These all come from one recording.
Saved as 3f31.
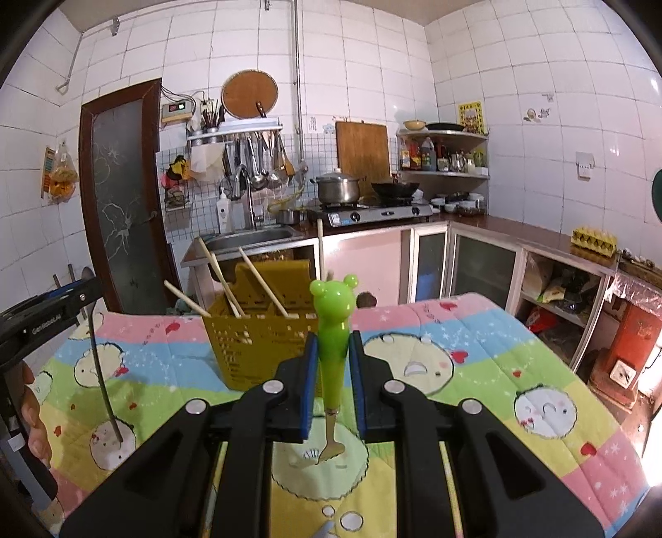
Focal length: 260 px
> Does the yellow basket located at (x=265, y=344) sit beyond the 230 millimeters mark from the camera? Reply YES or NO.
YES
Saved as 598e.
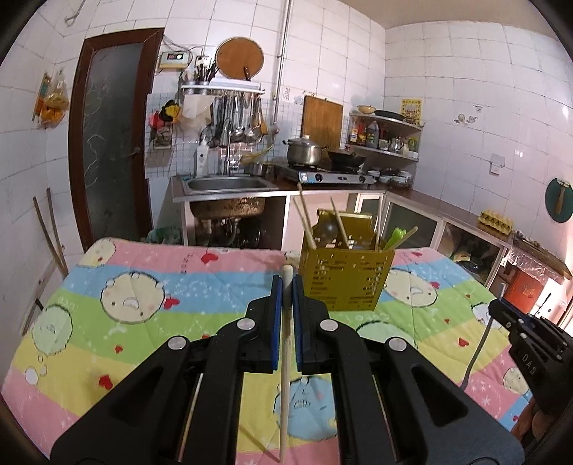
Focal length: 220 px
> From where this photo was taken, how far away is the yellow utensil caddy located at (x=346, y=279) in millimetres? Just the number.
358
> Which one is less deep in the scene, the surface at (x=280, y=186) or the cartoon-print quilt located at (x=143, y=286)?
cartoon-print quilt located at (x=143, y=286)
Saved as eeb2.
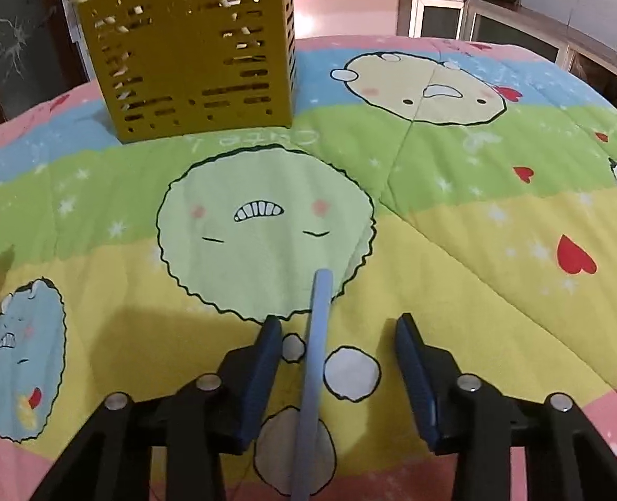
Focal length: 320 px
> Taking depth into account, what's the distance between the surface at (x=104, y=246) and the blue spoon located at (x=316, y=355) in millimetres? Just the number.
132
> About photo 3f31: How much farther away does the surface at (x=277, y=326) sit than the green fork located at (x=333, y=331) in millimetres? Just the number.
174
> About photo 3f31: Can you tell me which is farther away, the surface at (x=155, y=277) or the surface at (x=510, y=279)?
surface at (x=155, y=277)
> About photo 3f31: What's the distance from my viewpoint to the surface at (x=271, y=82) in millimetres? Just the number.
1311
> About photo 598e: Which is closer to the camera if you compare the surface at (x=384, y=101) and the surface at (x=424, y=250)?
surface at (x=424, y=250)
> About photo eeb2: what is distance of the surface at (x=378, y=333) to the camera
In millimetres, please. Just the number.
121
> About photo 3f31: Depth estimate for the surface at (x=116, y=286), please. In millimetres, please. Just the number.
1318
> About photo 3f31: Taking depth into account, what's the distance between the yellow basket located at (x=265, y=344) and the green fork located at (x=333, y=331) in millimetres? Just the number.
211
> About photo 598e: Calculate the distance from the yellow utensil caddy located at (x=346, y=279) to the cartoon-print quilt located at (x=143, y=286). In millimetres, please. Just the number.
384
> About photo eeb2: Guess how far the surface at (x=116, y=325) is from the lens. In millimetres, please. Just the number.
129
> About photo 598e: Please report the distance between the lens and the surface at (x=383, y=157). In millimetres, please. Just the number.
2209
